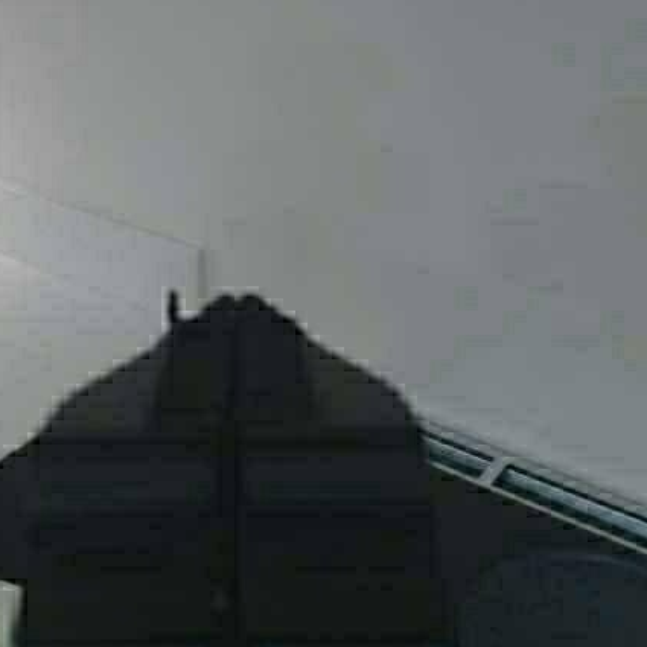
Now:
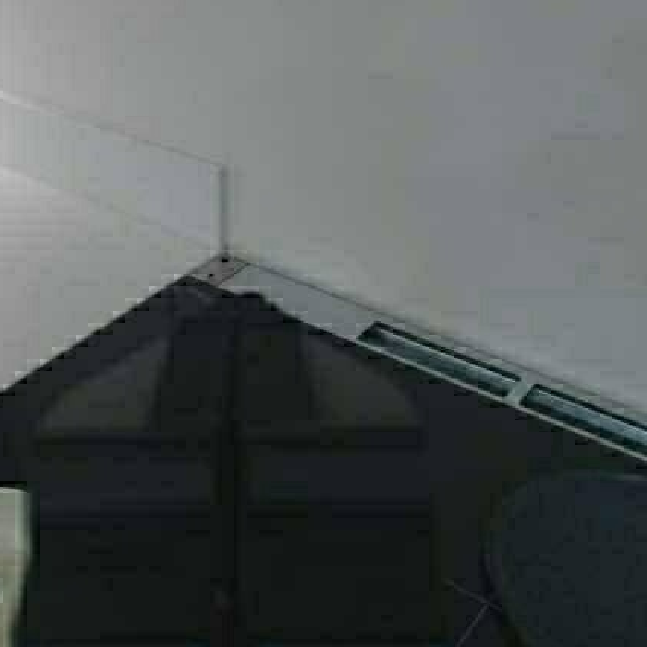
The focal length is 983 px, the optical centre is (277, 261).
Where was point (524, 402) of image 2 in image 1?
[500, 484]
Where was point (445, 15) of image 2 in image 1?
[419, 105]
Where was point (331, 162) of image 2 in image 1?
[310, 246]
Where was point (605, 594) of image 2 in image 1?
out of view
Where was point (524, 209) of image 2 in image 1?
[500, 293]
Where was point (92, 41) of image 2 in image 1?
[77, 128]
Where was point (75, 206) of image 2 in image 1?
[59, 289]
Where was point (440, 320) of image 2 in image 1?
[420, 403]
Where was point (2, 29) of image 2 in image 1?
out of view
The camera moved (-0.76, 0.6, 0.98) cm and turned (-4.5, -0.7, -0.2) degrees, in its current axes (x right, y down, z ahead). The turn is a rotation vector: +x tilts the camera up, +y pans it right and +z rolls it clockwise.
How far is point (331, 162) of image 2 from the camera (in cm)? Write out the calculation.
Match in image 1: (310, 246)
Lens distortion: small
Without the rotation = (310, 246) rotated by (4.5, 0.7, 0.2) degrees = (322, 169)
Disparity in x = 322 - 331 = -9 px, too small to triangulate
Estimated depth ≈ 92.2 cm
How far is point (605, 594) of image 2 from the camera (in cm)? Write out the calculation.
Match in image 1: out of view, so can't triangulate
Estimated depth ≈ 66.8 cm
